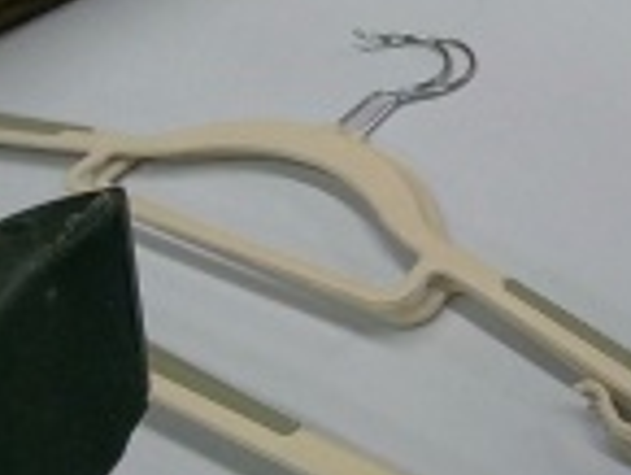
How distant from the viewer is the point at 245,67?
17.09 inches

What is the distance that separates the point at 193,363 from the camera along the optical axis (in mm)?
312

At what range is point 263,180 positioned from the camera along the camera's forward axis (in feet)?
1.224

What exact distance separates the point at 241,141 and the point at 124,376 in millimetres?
298

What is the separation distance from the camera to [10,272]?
7.7 cm

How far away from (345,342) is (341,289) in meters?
0.019

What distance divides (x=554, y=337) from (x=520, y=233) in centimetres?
5.1

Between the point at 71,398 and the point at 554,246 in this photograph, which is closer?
the point at 71,398

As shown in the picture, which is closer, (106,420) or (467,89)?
(106,420)

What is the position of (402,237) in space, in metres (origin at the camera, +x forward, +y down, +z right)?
(0.331, 0.000, 0.031)

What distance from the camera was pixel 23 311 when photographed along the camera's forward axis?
0.076 meters

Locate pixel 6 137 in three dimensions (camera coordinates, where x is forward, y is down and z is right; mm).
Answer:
(418, -43, -124)

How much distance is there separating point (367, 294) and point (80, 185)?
13.5cm

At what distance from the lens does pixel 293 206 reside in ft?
1.175

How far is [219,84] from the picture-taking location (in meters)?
0.428

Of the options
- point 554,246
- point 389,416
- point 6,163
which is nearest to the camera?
point 389,416

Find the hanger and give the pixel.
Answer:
(298, 172)

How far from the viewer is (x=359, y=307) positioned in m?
0.314
